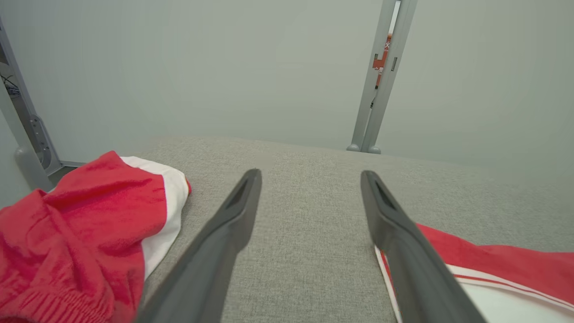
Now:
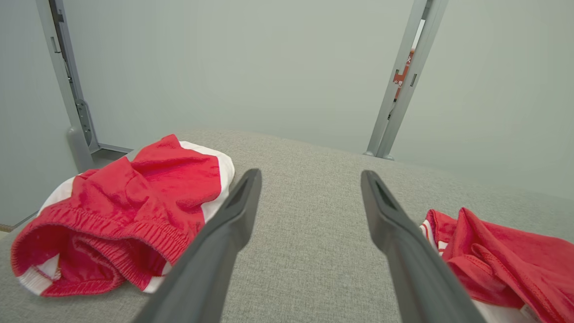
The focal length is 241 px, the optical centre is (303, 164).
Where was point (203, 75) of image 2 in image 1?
[165, 76]
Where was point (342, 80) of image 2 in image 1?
[317, 71]
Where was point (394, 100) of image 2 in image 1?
[376, 87]
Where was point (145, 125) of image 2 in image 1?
[108, 137]
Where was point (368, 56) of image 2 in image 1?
[343, 42]
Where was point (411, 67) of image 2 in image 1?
[390, 51]
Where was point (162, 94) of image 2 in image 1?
[123, 101]
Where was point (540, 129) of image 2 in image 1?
[527, 106]
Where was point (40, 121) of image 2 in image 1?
out of view
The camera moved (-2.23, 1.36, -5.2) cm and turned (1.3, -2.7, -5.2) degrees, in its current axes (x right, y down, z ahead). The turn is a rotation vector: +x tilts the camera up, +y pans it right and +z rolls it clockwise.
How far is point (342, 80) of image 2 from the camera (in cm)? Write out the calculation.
Same point in image 1: (317, 71)
Lens distortion: small
Corrected for the turn = (317, 71) rotated by (-1.3, 2.7, 5.2) degrees = (336, 79)
Shift in x = 336 − 342 = -6 px, too small to triangulate
Estimated depth ≈ 69.6 cm
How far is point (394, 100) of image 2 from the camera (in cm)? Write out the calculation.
Same point in image 1: (376, 87)
Lens distortion: small
Corrected for the turn = (376, 87) rotated by (-1.3, 2.7, 5.2) degrees = (395, 99)
Shift in x = 395 − 394 = 1 px, too small to triangulate
Estimated depth ≈ 72.0 cm
